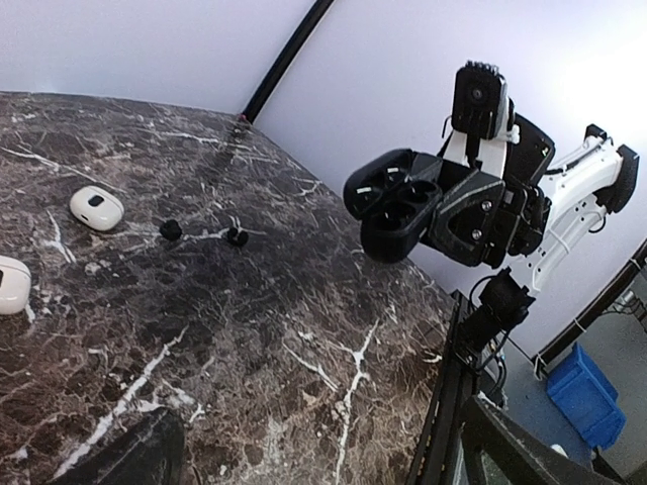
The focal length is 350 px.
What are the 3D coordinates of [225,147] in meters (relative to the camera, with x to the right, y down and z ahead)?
(-0.172, -0.188, 0.638)

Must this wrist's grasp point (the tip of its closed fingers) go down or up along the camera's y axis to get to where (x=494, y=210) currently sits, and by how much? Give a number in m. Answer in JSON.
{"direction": "up", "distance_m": 0.077}

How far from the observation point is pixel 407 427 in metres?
0.327

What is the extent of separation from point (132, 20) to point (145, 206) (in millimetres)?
389

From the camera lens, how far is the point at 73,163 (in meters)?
0.333

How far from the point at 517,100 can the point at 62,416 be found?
892 mm

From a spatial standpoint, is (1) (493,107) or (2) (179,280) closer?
(1) (493,107)

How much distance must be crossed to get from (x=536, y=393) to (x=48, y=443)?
794 millimetres

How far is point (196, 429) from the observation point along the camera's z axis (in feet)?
0.687

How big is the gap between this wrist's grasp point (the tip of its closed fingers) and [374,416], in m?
0.261

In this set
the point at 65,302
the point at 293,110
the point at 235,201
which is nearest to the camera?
the point at 65,302

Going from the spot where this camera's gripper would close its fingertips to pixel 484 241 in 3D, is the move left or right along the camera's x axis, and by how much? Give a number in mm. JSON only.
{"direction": "right", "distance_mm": 118}

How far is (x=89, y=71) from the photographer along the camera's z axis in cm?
47.0

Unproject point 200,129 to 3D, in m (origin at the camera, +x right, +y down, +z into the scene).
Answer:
(-0.225, -0.225, 0.632)

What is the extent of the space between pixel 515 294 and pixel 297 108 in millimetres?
703

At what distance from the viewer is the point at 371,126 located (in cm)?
81.2

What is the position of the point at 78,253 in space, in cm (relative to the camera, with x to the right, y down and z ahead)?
(-20.8, 0.8, 25.6)

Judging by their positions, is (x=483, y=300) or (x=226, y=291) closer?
(x=226, y=291)

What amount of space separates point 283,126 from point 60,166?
2.231 feet

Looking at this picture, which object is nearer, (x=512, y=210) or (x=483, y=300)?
(x=512, y=210)

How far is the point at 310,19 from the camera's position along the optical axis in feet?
2.602

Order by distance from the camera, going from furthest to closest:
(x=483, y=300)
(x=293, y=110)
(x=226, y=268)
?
1. (x=293, y=110)
2. (x=483, y=300)
3. (x=226, y=268)

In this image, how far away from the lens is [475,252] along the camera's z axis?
224 millimetres

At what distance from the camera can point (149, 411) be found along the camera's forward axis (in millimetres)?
198

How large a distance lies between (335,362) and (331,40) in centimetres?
80.5

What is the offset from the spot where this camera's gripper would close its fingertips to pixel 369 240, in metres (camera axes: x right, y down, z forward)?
(0.022, -0.055, 0.065)

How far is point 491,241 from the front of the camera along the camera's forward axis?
228 mm
